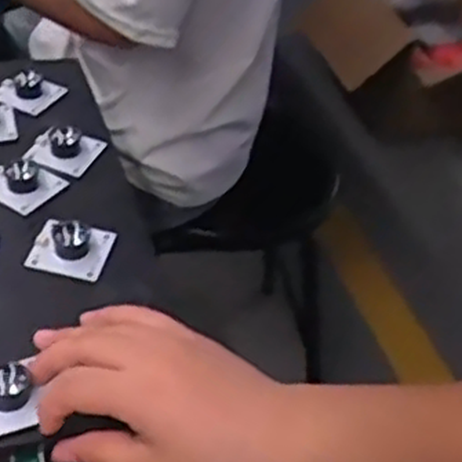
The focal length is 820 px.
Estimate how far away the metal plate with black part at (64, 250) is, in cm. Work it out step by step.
Edges: (34, 239), (106, 263)
Real size ≈ 4.4 cm
Size in pixels = √((106 - 34)² + (263 - 239)²) = 76 px
Depth = focal length × real size / size in pixels = 820 × 4.4 / 76 = 47.5 cm
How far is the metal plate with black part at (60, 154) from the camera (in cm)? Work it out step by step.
Edges: (23, 158), (107, 144)
Real size ≈ 5.8 cm
Size in pixels = √((107 - 23)² + (158 - 144)²) = 85 px
Depth = focal length × real size / size in pixels = 820 × 5.8 / 85 = 56.0 cm
